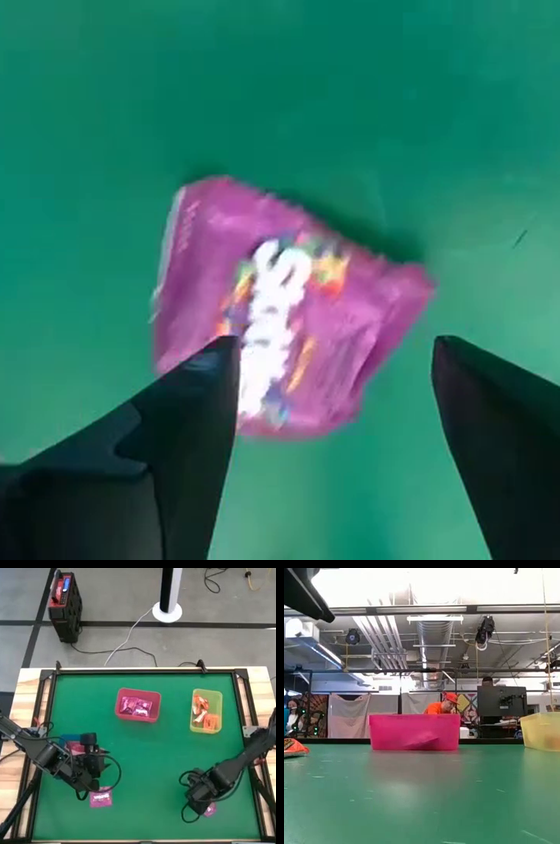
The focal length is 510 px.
| the magenta packet at <279, 305> separation from fingertips (cm) | 3.1 |
